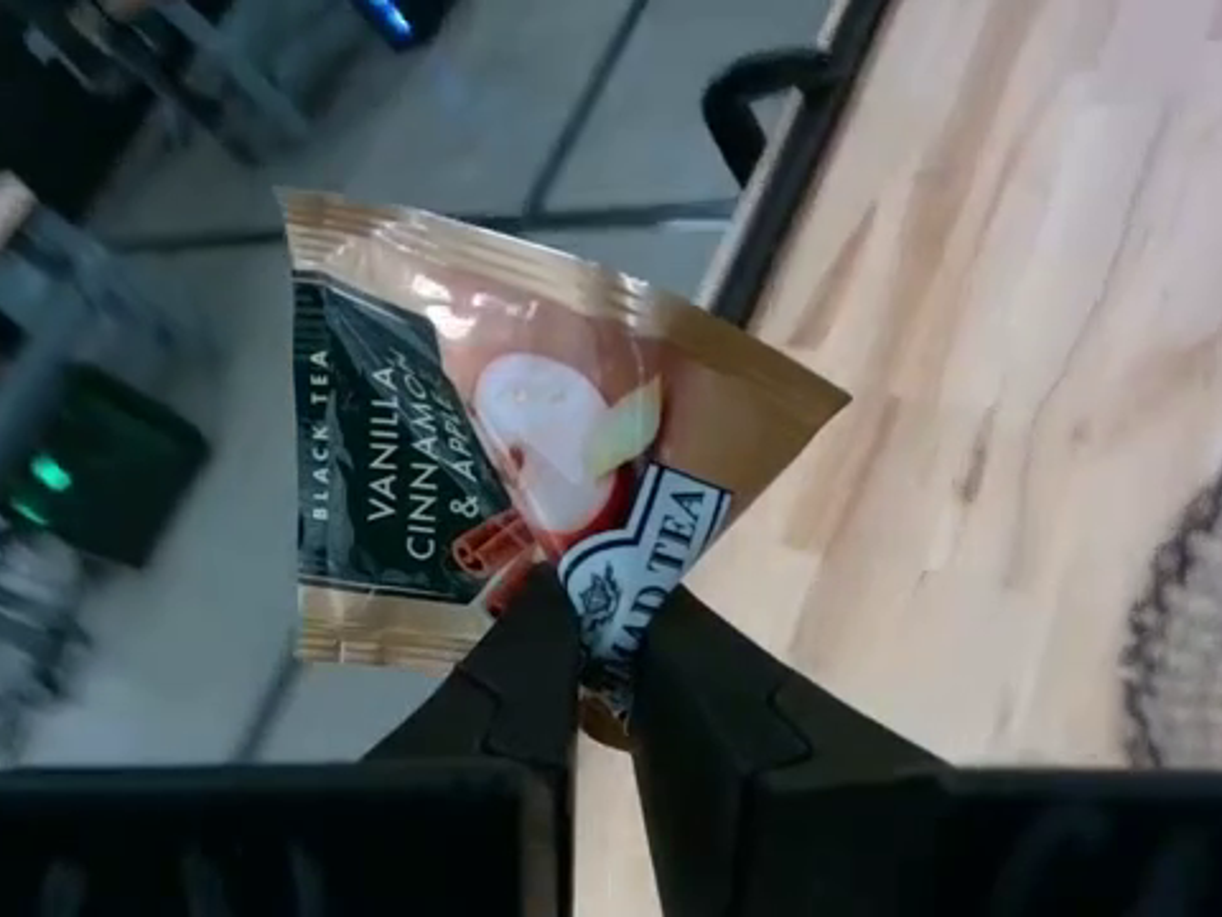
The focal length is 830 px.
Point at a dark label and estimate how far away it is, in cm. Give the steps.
Position in the image: (400, 482)
Edges: (397, 309), (405, 594)
Apparent span = √((405 - 397)² + (594 - 309)²) = 285 px
Real span ≈ 3.8 cm
Distance from the camera = focal length · real span / apparent span = 830 · 3.8 / 285 = 11.1 cm
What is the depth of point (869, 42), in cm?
55.0
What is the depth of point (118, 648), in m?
2.489
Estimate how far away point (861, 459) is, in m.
0.411
